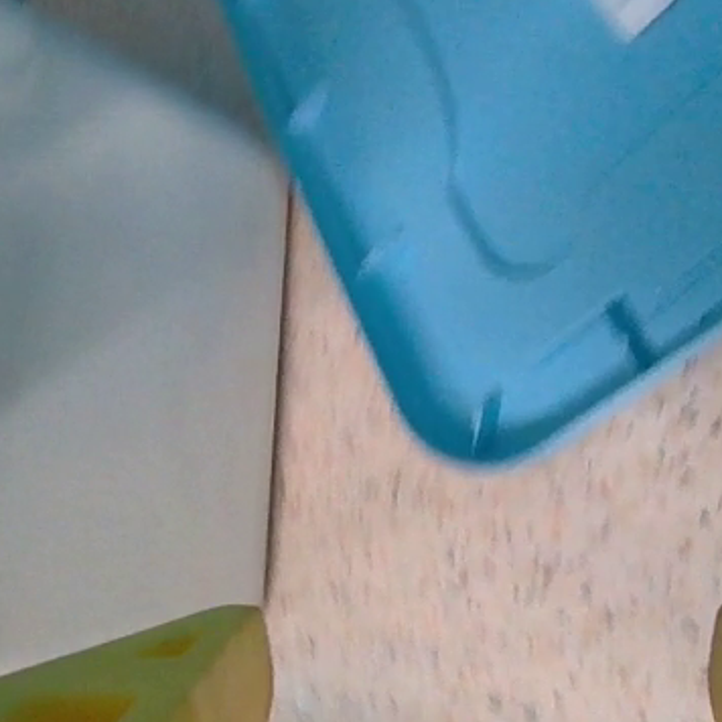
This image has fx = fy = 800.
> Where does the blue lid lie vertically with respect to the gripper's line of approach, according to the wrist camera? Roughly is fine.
up 37 millimetres
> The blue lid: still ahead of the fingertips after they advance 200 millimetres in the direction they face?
no
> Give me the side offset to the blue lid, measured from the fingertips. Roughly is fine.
right 28 millimetres
